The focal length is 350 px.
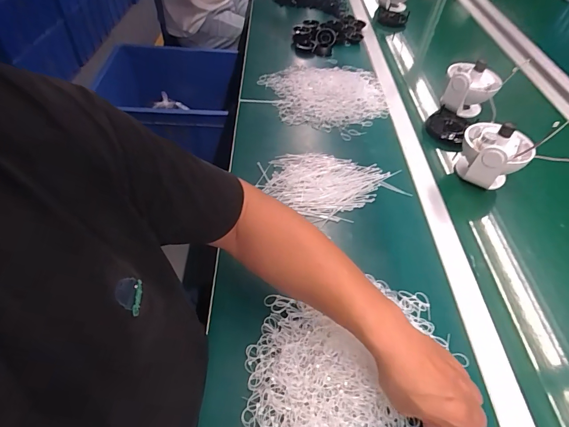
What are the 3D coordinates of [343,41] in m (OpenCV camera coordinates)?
(0.171, -0.502, 1.025)

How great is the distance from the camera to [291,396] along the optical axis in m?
0.39

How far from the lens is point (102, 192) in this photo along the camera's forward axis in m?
0.25

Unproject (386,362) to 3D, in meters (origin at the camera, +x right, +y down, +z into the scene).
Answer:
(0.098, 0.143, 0.337)

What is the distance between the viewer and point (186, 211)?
335 millimetres

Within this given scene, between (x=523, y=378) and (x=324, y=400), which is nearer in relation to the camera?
(x=324, y=400)

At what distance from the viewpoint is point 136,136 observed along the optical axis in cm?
28.5

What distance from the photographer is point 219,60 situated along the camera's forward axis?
124.6 centimetres

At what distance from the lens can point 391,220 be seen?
0.59 metres

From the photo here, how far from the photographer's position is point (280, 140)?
70.9cm

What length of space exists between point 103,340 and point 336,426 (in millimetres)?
257

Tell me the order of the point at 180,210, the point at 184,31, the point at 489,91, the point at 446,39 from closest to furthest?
1. the point at 180,210
2. the point at 489,91
3. the point at 184,31
4. the point at 446,39

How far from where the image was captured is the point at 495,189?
66.2cm

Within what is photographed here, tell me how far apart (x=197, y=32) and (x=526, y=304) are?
1.36 metres

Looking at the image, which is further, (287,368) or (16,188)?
(287,368)

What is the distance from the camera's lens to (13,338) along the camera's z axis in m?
0.19

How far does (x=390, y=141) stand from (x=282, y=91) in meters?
0.28

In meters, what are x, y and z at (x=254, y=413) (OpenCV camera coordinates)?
(-0.033, 0.222, 0.389)

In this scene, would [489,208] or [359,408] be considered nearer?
[359,408]

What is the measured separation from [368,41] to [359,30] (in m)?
0.08

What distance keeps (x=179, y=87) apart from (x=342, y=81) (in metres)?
0.69

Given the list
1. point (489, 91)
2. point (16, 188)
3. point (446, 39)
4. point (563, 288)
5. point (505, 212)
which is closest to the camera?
point (16, 188)

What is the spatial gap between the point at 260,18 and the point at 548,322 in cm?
115.6
